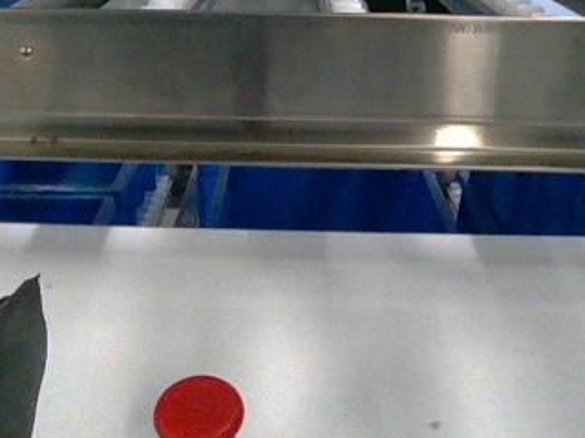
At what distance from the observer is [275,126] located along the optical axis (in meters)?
0.455

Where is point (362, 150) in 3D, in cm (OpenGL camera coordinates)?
(4.4, 4.4, -46.2)

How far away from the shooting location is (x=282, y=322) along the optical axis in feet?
1.533

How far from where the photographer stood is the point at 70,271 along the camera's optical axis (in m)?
0.502

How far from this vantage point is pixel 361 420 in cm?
40.7

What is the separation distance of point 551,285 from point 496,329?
0.065m

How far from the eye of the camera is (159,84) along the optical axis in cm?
43.6

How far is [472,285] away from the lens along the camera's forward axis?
50.2 cm

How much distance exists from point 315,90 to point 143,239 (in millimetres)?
180

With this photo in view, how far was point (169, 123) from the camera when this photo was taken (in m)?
0.453

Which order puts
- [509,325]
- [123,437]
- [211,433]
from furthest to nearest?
1. [509,325]
2. [123,437]
3. [211,433]

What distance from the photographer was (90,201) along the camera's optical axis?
1.088 meters

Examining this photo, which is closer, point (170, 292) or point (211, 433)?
point (211, 433)

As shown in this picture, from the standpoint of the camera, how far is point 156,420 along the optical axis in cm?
31.5

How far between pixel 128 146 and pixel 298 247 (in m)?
0.142

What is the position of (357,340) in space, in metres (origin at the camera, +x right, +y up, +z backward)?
(0.039, -0.073, -0.456)

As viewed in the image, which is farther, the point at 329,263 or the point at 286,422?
the point at 329,263

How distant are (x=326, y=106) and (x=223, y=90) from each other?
2.48 inches

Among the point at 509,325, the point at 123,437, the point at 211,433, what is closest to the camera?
the point at 211,433

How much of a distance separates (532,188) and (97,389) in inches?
23.11

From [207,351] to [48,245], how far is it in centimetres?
15.9

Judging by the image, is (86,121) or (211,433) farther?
(86,121)

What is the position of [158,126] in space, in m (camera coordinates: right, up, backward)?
(-0.084, 0.058, -0.454)
